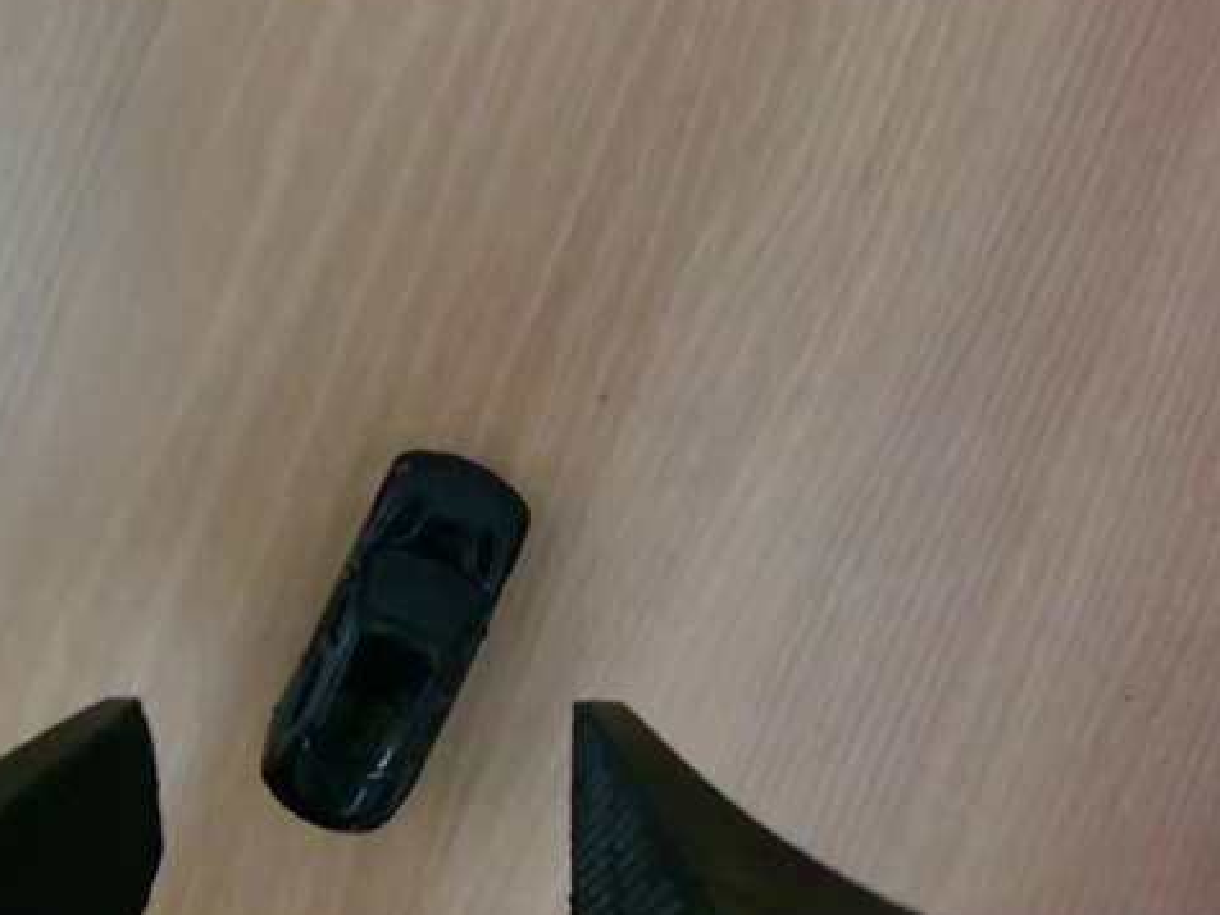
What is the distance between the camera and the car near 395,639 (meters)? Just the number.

0.183

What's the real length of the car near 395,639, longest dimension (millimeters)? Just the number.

74

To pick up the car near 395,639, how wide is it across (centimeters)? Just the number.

3.0

